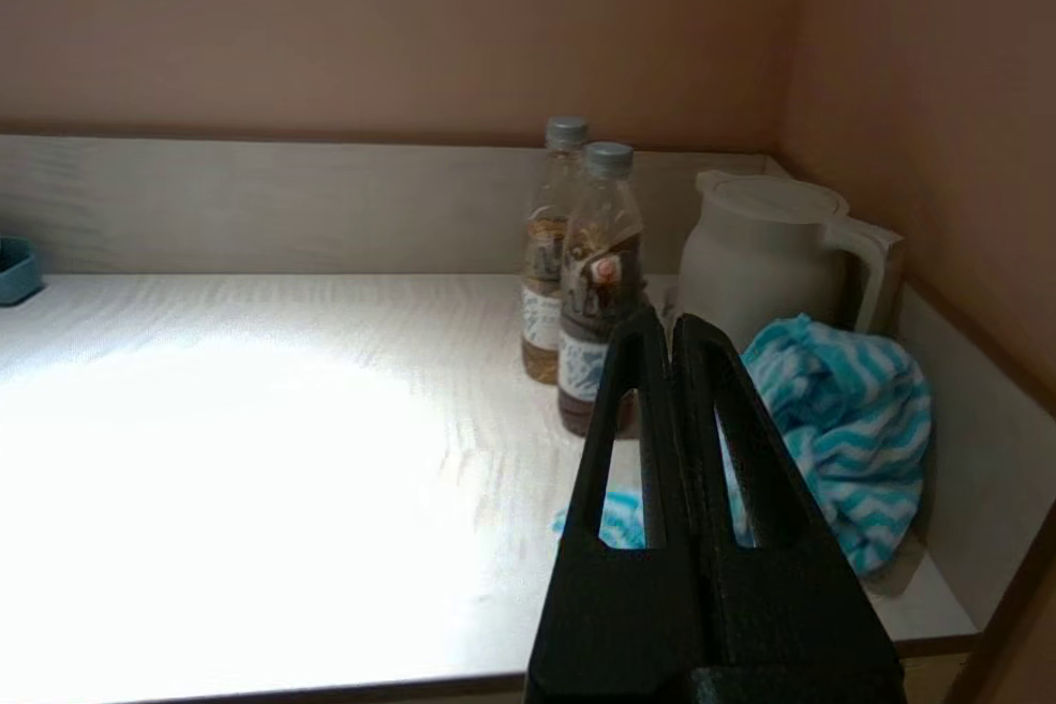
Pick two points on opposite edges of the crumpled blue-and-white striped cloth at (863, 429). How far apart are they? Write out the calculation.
True span ≈ 15.7 cm
Endpoints: (804, 315), (911, 519)
Span in pixels = √((911 − 804)² + (519 − 315)²) = 230 px
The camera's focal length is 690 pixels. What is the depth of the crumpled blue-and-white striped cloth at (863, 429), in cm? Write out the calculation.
Depth = focal length × true span / span in pixels = 690 × 15.7 / 230 = 47.1 cm
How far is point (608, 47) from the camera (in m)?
0.72
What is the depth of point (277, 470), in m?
0.53
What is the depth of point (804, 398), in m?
0.47
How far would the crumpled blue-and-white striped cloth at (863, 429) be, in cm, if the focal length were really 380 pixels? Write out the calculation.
Depth = focal length × true span / span in pixels = 380 × 15.7 / 230 = 25.9 cm
